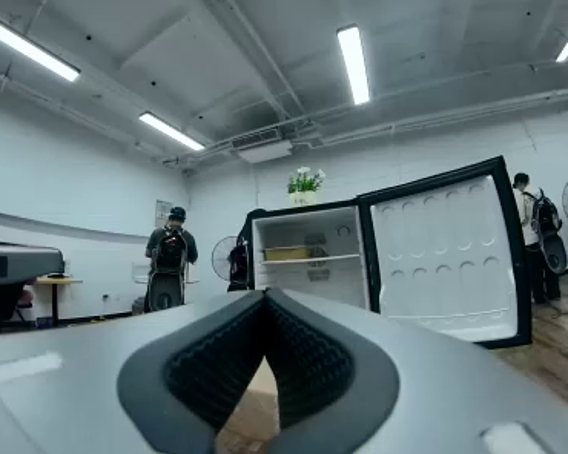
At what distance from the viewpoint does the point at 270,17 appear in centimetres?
192.8

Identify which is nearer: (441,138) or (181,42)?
(181,42)

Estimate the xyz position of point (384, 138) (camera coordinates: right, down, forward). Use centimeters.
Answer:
(169.0, -140.7, 350.0)

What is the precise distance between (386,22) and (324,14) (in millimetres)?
820

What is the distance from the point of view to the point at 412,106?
3.17 meters

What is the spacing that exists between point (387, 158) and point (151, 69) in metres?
3.77

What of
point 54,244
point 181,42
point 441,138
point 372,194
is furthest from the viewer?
point 441,138

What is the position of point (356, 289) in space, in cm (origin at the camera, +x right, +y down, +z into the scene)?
(28.5, 24.8, 90.5)

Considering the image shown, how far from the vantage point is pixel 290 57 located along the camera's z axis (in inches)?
100.82

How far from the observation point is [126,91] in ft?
7.66

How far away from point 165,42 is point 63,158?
7.852 ft

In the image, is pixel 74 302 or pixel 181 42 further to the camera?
pixel 74 302

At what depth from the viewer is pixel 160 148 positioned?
3877 millimetres

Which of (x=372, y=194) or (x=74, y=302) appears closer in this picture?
(x=372, y=194)

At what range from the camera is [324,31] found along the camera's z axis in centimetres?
218.2

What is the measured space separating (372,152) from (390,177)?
1.676ft

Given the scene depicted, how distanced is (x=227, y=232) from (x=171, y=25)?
11.974ft

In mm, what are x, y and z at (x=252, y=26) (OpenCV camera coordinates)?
(-312, -2102, 1873)

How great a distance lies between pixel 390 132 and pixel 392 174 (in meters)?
0.65

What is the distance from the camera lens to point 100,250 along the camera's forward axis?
10.580 ft

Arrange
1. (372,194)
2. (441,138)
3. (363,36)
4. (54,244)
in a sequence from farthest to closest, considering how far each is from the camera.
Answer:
(441,138) → (54,244) → (363,36) → (372,194)

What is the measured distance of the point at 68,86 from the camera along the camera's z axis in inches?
80.21

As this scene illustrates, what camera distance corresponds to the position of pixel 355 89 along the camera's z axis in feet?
7.37
